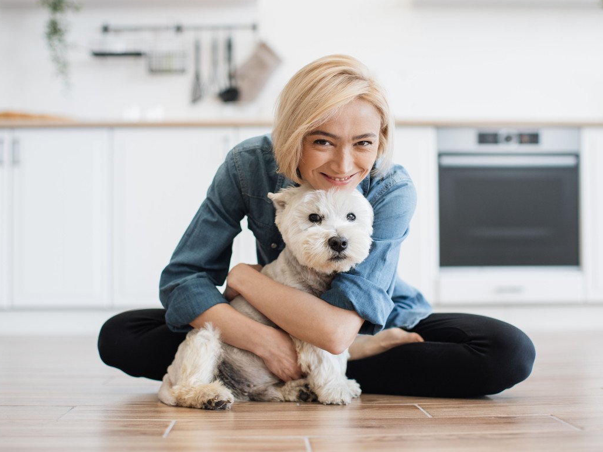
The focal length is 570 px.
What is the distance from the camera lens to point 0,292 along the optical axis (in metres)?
3.07

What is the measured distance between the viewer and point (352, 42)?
3827mm

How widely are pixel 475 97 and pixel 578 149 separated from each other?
859 mm

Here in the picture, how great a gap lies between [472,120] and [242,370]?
87.2 inches

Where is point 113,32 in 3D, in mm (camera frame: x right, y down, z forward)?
(-1232, -1270, 3758)

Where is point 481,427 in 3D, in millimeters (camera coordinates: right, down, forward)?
(385, 431, 1227)

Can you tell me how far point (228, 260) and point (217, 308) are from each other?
0.21m

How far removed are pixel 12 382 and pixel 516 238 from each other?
2.57 m

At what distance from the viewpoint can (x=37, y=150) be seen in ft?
10.2

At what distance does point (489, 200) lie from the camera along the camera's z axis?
10.5 ft

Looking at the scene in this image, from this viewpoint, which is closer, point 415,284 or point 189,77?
point 415,284

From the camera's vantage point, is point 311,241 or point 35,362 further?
point 35,362

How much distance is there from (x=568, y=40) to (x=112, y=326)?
3.55 meters

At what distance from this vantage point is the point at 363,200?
1439mm

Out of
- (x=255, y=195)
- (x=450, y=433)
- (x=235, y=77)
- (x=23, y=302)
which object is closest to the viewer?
(x=450, y=433)

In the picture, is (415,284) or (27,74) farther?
(27,74)

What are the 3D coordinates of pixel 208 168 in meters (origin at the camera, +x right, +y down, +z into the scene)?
(-0.51, -0.31, 3.13)

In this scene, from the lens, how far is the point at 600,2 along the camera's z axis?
12.4 ft

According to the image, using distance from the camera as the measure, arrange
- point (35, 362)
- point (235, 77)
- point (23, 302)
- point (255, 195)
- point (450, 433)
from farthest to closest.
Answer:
point (235, 77)
point (23, 302)
point (35, 362)
point (255, 195)
point (450, 433)

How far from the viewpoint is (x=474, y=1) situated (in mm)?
3772

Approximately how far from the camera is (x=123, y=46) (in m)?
3.74

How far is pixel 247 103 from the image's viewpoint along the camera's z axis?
3.74m

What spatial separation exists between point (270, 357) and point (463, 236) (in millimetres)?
2023
